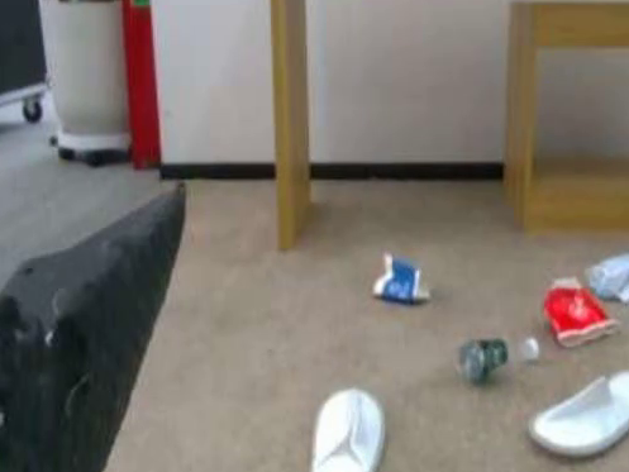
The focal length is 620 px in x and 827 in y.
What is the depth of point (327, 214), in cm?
187.6
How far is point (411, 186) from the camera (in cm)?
213.9
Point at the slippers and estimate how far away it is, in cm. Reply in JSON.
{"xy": [342, 456], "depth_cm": 89.0}
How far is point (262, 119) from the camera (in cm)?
217.8
